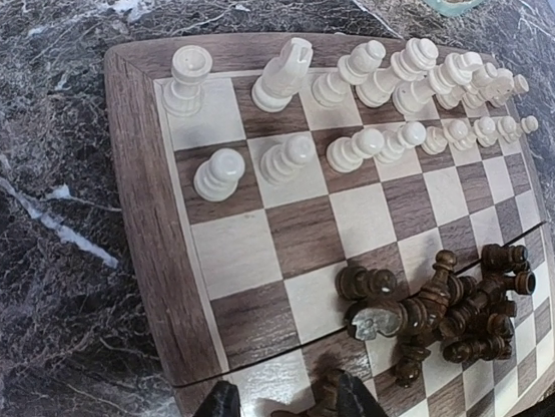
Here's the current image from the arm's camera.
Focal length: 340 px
Operator: What distance is pixel 21,73 from the camera at? A rough figure will do.
Robot: Around 0.13m
Operator: Work out how far the board located at 139,200 is from the camera's viewpoint. A rough figure will do.
Robot: Around 0.12m
Operator: Relative to the camera, is pixel 219,83 nearer than pixel 540,309? Write 1 for yes and 0 for no.
Robot: 1
Operator: how far the board located at 139,200 from pixel 446,239
A rough figure will do.
Robot: Around 0.15m
Operator: Is pixel 446,239 further back in the scene than pixel 9,211? Write 1 for yes and 0 for no.
Robot: 1
Operator: Looking at this photo, what's the depth of pixel 391,401? A rough figure will do.
Robot: Around 0.14m
Operator: How far is pixel 496,128 from where the picture was taken? A rough figure will do.
Robot: Around 0.18m
Operator: Please compute the straight-line distance between pixel 540,309 and pixel 21,73. A rough figure will do.
Robot: Around 0.37m
